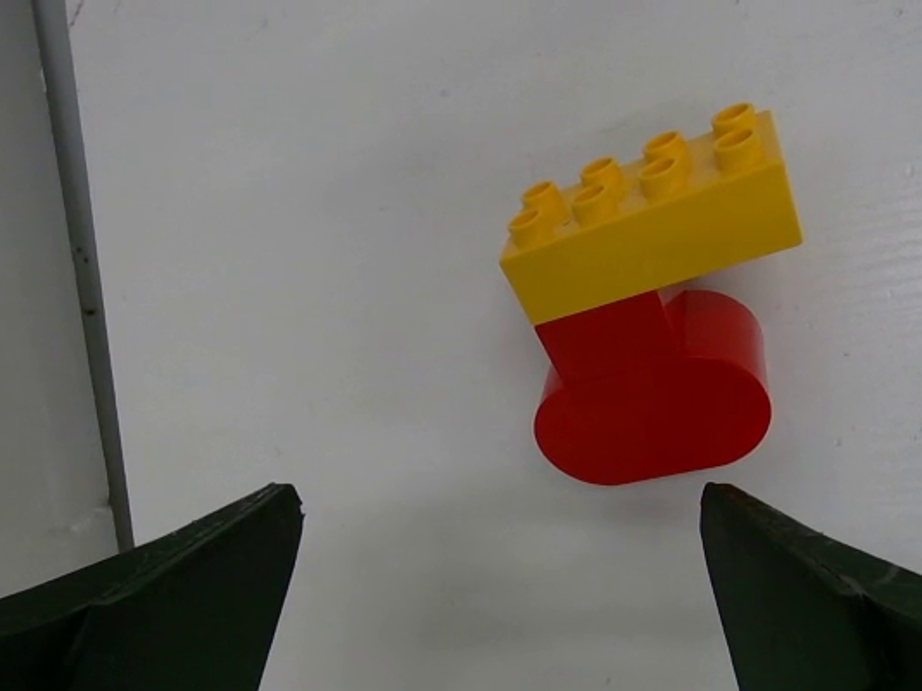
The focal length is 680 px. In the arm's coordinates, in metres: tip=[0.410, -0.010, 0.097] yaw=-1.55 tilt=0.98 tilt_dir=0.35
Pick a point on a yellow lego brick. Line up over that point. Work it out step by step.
Yellow lego brick: pixel (655, 216)
Spot straight below the gripper: (575, 483)
Gap right in the picture ~ 0.034 m
Gap up in the picture ~ 0.059 m
Picture right, in the arm's axes = (cos(yaw), sin(yaw)) = (cos(-1.55), sin(-1.55)) = (0.021, -1.000)
Picture up, in the arm's axes = (-sin(yaw), cos(yaw)) = (1.000, 0.021)
Move = gap right * picture right + gap up * picture up = 0.034 * (0.021, -1.000) + 0.059 * (1.000, 0.021) = (0.060, -0.033) m
Target = tip + move = (0.410, -0.010) + (0.060, -0.033) = (0.470, -0.043) m
Distance to move = sqrt(0.060**2 + (-0.033)**2) = 0.068 m
Already lined up (within 0.02 m)? 0.068 >= 0.02, so no
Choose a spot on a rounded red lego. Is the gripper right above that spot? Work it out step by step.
Rounded red lego: pixel (655, 394)
Spot straight below the gripper: (575, 483)
Gap right in the picture ~ 0.026 m
Gap up in the picture ~ 0.023 m
Picture right, in the arm's axes = (cos(yaw), sin(yaw)) = (cos(-1.55), sin(-1.55)) = (0.021, -1.000)
Picture up, in the arm's axes = (-sin(yaw), cos(yaw)) = (1.000, 0.021)
Move = gap right * picture right + gap up * picture up = 0.026 * (0.021, -1.000) + 0.023 * (1.000, 0.021) = (0.024, -0.026) m
Target = tip + move = (0.410, -0.010) + (0.024, -0.026) = (0.434, -0.036) m
Distance to move = sqrt(0.024**2 + (-0.026)**2) = 0.035 m
Lined up (within 0.02 m)? 0.035 >= 0.02, so no
